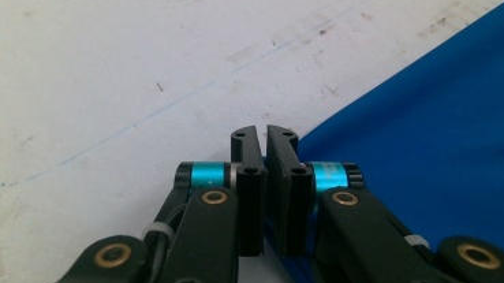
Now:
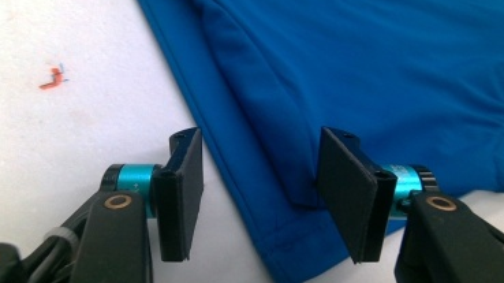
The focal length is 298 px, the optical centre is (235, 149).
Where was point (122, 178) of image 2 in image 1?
on the gripper
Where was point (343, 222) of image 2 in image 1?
on the gripper
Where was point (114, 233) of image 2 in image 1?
on the gripper
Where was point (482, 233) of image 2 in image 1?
on the gripper
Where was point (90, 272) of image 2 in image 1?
on the gripper
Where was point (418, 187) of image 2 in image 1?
on the gripper
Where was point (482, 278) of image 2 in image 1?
on the gripper
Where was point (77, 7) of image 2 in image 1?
out of view
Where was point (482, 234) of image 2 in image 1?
on the gripper
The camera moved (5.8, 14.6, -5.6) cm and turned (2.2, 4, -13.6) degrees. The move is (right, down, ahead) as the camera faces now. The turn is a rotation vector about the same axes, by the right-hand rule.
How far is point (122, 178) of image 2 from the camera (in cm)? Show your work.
Match in image 1: it moves with the camera, so can't triangulate
Depth ≈ 8.0 cm
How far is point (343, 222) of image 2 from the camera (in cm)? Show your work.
Match in image 1: it moves with the camera, so can't triangulate
Depth ≈ 8.7 cm
